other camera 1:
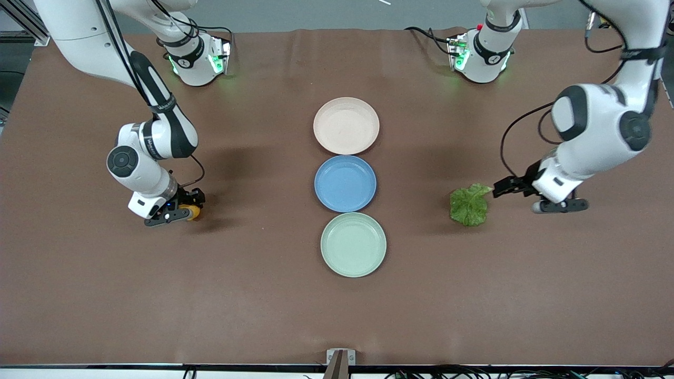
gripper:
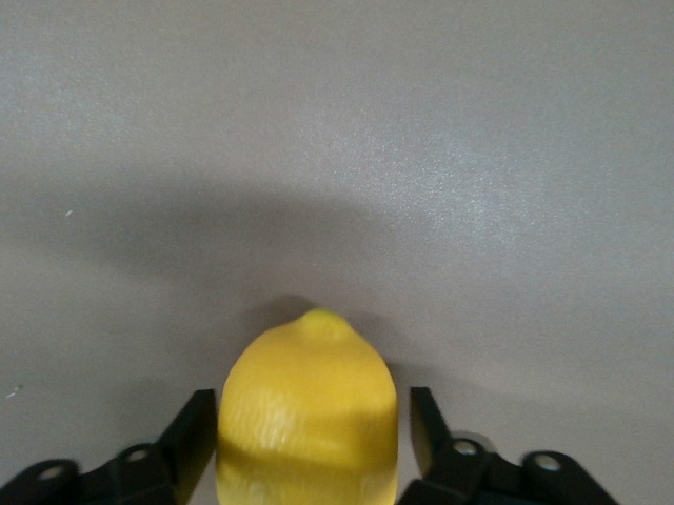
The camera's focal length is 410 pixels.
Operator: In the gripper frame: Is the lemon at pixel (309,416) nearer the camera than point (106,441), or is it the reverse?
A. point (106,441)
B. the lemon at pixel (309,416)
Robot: B.
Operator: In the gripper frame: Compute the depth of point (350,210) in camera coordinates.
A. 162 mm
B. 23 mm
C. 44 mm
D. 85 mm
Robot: A.
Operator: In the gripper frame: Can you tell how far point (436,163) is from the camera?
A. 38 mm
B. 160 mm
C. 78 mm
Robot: B.
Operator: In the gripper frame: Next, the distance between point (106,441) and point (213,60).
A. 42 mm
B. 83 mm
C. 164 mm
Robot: C.
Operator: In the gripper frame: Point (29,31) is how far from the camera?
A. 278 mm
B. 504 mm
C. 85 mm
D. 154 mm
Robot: D.
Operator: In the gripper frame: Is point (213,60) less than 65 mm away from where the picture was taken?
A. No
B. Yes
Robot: A.
